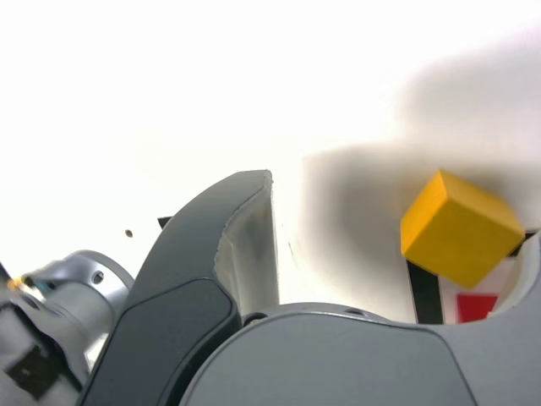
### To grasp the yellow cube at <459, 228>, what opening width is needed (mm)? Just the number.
53

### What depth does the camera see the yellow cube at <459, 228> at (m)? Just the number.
0.16

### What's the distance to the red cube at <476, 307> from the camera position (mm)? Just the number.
217

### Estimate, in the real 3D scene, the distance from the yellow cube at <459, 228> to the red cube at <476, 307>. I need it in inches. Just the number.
4

